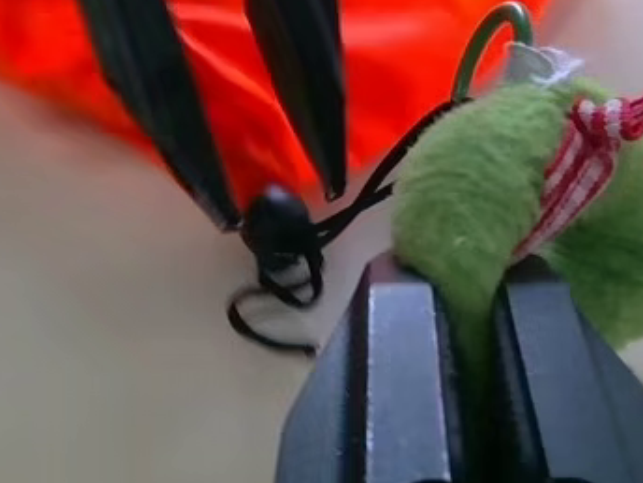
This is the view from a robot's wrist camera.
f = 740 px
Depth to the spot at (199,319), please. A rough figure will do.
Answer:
18cm.
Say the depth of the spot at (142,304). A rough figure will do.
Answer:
18cm.
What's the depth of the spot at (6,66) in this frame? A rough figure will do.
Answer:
21cm.
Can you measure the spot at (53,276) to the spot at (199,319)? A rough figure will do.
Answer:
4cm.
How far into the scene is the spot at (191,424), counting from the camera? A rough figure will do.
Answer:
16cm.
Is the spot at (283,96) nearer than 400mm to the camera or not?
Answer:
Yes.
